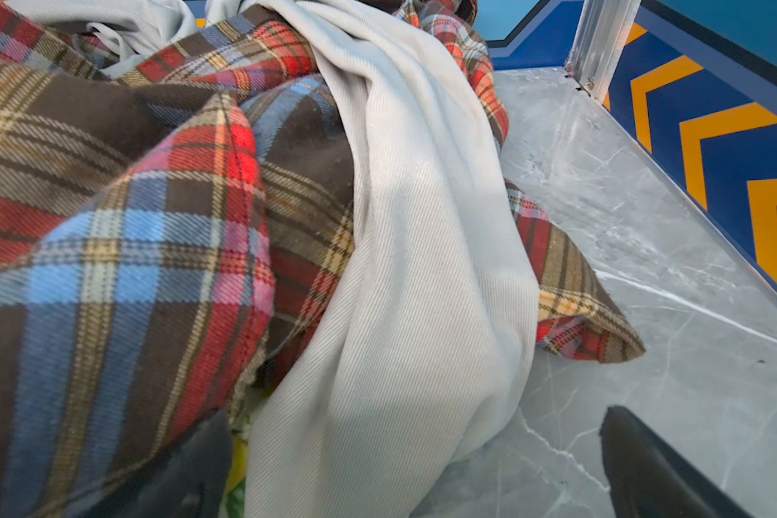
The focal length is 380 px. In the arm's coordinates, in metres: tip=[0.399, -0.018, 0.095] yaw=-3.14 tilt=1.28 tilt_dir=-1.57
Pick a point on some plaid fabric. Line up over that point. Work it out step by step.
Plaid fabric: at (106, 276)
Where the gripper would land: (411, 479)
Gap right in the picture ≈ -0.065 m
Gap up in the picture ≈ 0.015 m
Picture right, in the arm's axes = (cos(yaw), sin(yaw)) = (cos(-3.14), sin(-3.14)) = (-1.000, -0.002)
Picture up, in the arm's axes = (-sin(yaw), cos(yaw)) = (0.002, -1.000)
Move = gap right * picture right + gap up * picture up = -0.065 * (-1.000, -0.002) + 0.015 * (0.002, -1.000) = (0.065, -0.015) m
Target = tip + move = (0.399, -0.018) + (0.065, -0.015) = (0.464, -0.033) m
Length of the move = sqrt(0.065^2 + (-0.015)^2) = 0.067 m
Lined up already (within 0.02 m)? 0.067 >= 0.02, so no
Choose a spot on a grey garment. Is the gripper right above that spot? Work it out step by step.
Grey garment: at (135, 22)
Where the gripper would land: (411, 479)
Gap right in the picture ≈ -0.167 m
Gap up in the picture ≈ 0.204 m
Picture right, in the arm's axes = (cos(yaw), sin(yaw)) = (cos(-3.14), sin(-3.14)) = (-1.000, -0.002)
Picture up, in the arm's axes = (-sin(yaw), cos(yaw)) = (0.002, -1.000)
Move = gap right * picture right + gap up * picture up = -0.167 * (-1.000, -0.002) + 0.204 * (0.002, -1.000) = (0.167, -0.204) m
Target = tip + move = (0.399, -0.018) + (0.167, -0.204) = (0.566, -0.222) m
Length of the move = sqrt(0.167^2 + (-0.204)^2) = 0.264 m
Lined up (within 0.02 m)? 0.264 >= 0.02, so no
